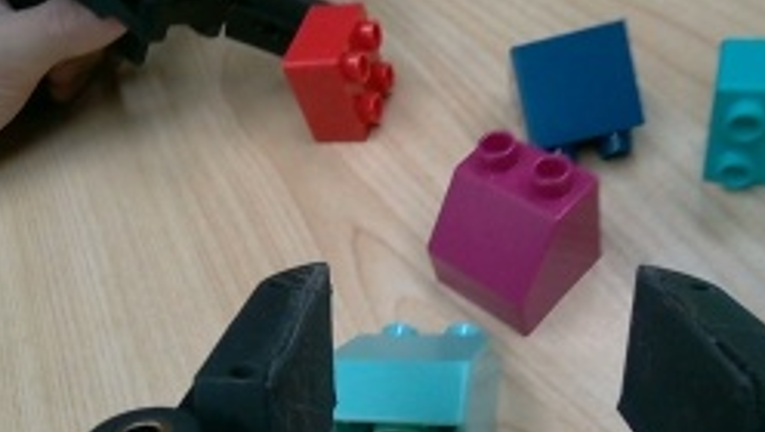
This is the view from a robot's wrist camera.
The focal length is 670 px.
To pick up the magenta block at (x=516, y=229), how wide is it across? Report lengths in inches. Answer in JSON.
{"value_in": 1.5}
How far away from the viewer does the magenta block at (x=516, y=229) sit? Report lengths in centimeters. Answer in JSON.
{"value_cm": 15.5}
